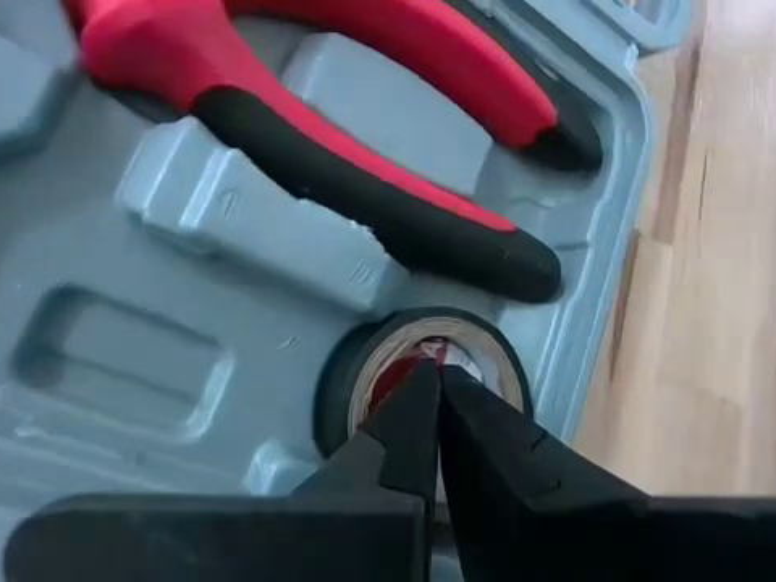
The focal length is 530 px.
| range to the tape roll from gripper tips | 12 millimeters. |
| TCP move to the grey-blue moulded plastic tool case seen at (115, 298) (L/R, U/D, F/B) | 55 millimeters left, 25 millimeters up, 14 millimeters back. |
